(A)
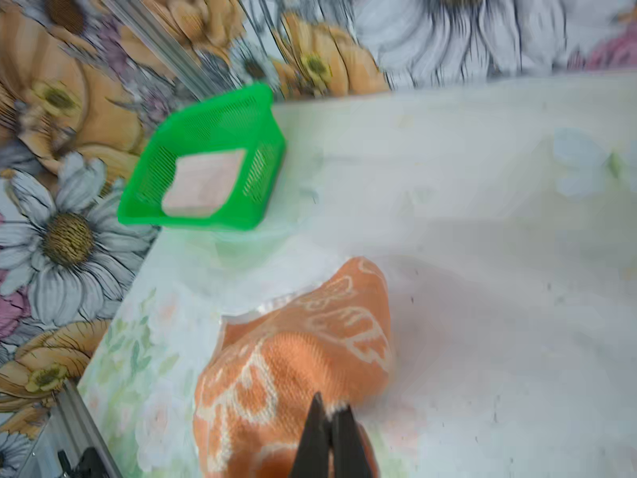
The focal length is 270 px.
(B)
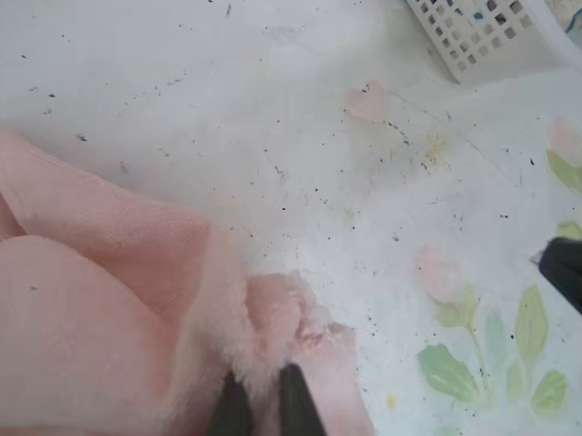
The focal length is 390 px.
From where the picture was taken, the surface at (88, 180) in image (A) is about 59.7 centimeters away.
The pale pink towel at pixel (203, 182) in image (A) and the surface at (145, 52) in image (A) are 31.3 centimeters apart.
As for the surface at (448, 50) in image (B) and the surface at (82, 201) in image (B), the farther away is the surface at (448, 50) in image (B).
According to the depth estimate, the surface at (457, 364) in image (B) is 29.1 centimeters from the camera.
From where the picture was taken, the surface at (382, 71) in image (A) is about 46.8 centimeters away.
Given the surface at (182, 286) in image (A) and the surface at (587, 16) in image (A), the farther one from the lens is the surface at (182, 286) in image (A).
